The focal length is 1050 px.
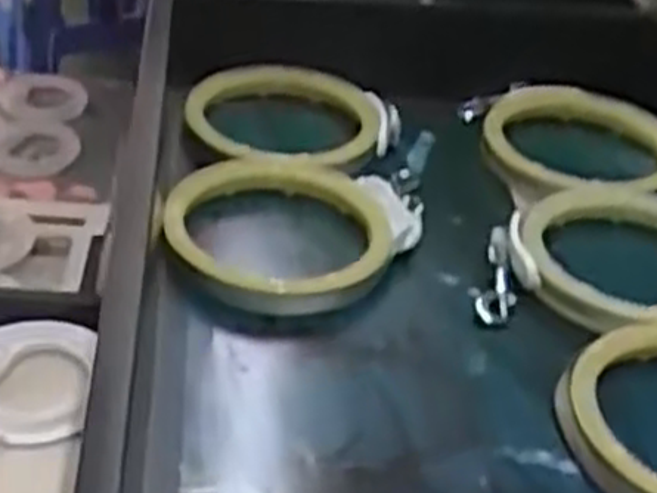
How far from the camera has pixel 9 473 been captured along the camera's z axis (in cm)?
70.7

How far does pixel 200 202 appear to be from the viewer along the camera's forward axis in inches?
23.54

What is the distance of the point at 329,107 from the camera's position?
27.96 inches

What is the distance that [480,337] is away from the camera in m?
0.544

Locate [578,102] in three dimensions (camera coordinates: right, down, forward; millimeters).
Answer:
(165, -96, 723)

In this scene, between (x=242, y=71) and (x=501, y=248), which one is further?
(x=242, y=71)

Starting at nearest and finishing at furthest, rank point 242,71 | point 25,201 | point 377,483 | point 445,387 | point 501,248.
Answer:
point 377,483 < point 445,387 < point 501,248 < point 242,71 < point 25,201

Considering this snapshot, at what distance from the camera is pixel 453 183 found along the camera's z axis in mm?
657

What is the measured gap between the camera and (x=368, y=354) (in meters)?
0.518

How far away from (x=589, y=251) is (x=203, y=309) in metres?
0.243

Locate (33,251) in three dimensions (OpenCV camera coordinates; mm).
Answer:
(-356, 6, 1237)

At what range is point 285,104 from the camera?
2.332 ft

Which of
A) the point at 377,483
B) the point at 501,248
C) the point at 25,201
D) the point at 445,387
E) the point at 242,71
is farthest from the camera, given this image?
the point at 25,201

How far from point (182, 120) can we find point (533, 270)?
232mm

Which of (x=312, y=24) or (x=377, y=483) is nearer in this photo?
(x=377, y=483)

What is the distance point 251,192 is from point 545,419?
220 mm

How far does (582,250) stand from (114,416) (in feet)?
1.183

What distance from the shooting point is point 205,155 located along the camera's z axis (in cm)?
62.9

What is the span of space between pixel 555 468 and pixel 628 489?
3.1cm

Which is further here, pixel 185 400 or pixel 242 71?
pixel 242 71

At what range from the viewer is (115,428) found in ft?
1.166

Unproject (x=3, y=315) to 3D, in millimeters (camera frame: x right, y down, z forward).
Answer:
(-266, 56, 838)

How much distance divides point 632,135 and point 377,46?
222 millimetres
